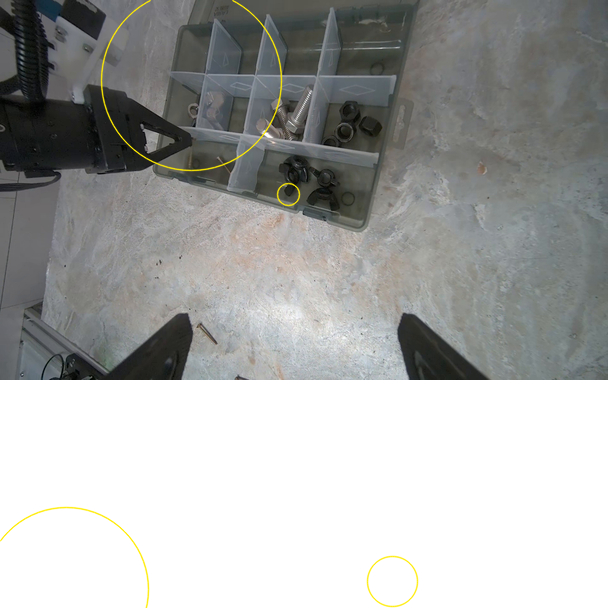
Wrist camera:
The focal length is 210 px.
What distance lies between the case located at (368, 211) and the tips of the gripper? 13.5 cm
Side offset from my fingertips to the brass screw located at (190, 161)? left 16.3 cm
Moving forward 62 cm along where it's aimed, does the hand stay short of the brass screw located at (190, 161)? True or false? false
